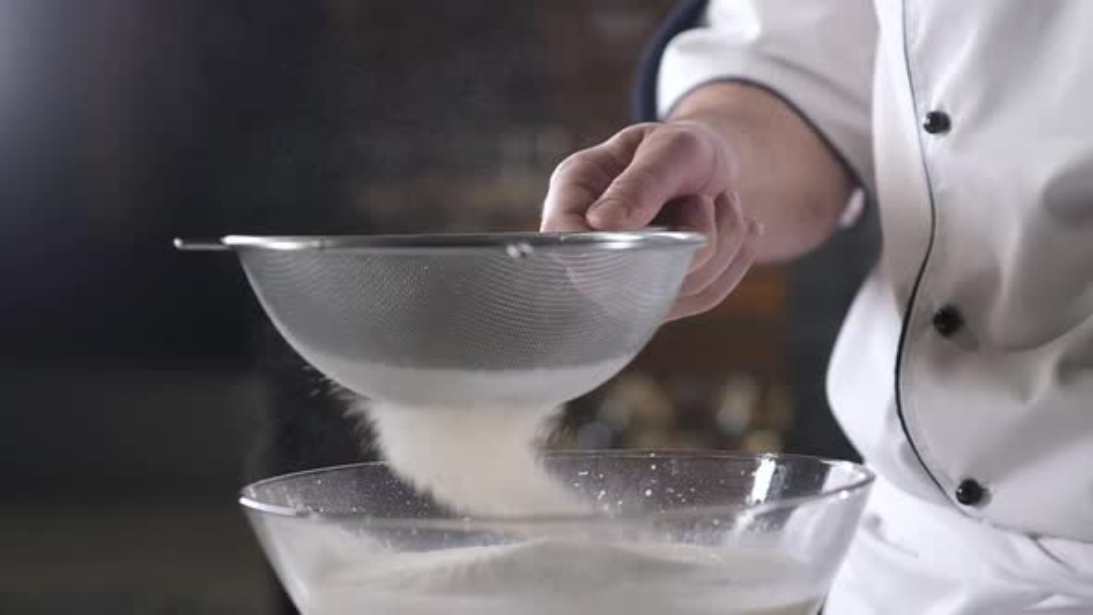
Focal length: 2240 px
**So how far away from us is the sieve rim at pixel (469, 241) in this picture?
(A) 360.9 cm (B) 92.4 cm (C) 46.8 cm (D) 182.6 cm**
B

